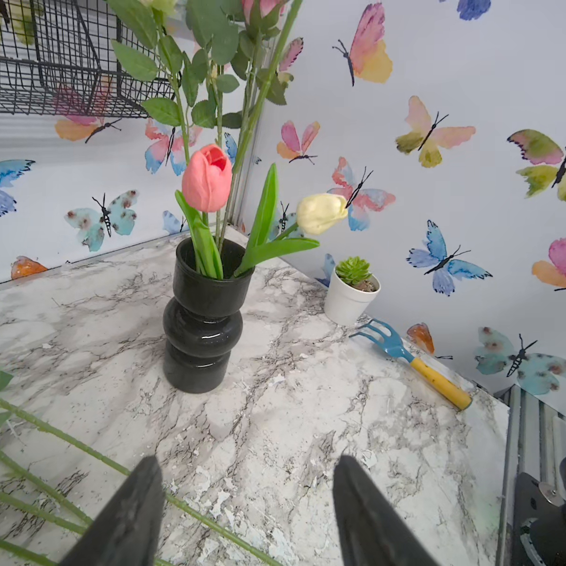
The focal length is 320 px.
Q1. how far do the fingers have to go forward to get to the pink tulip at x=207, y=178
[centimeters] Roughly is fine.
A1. 15 centimeters forward.

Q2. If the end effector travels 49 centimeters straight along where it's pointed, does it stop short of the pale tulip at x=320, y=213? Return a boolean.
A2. False

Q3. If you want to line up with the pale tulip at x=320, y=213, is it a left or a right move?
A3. Easy: right.

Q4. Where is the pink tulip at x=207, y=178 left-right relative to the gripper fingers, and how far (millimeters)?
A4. It's 23 millimeters to the left.

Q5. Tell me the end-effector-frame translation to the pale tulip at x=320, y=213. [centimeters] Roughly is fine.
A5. It's 6 centimeters to the right, 2 centimeters up and 20 centimeters forward in the gripper's frame.

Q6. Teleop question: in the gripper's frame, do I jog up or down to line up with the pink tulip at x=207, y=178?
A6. In the gripper's own frame, pointing straight at the pink tulip at x=207, y=178 requires the gripper to move up.

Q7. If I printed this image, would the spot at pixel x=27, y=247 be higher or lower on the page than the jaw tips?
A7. The spot at pixel x=27, y=247 is higher in the image.

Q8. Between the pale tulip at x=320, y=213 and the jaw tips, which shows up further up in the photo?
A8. In the photo, the pale tulip at x=320, y=213 appears further up.

